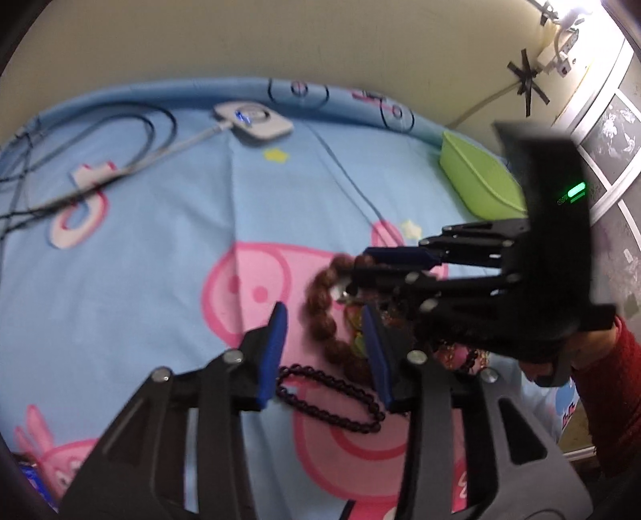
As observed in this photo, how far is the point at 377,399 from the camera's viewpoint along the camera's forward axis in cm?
14.3

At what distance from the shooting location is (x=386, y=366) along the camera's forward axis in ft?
0.253

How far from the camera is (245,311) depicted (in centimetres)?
14.9

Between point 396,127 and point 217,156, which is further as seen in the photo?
point 396,127

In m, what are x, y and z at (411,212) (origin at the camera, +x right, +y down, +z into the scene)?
(0.097, -0.046, 0.258)

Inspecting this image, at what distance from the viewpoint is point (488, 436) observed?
42 mm

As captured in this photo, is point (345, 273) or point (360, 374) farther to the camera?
point (345, 273)

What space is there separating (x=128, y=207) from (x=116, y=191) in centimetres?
2.9

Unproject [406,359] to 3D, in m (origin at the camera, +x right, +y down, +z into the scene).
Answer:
(0.028, 0.036, 0.076)

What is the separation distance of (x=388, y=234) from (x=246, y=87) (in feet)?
0.798

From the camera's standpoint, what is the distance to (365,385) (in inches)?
5.75

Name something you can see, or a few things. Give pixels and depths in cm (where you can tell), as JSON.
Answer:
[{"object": "wooden bead bracelet", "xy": [320, 315]}, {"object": "red sleeve", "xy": [613, 383]}, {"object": "bed sheet", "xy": [140, 247], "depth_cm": 14.5}, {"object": "green bin", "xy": [477, 180], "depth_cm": 27.3}, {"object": "black bead bracelet", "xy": [332, 404]}]

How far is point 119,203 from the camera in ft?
0.507

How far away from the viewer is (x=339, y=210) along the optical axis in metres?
0.223

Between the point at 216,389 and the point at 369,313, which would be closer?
the point at 216,389

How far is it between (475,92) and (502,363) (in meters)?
0.458

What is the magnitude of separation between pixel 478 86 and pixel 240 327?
20.88 inches

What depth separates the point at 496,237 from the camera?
0.474 ft
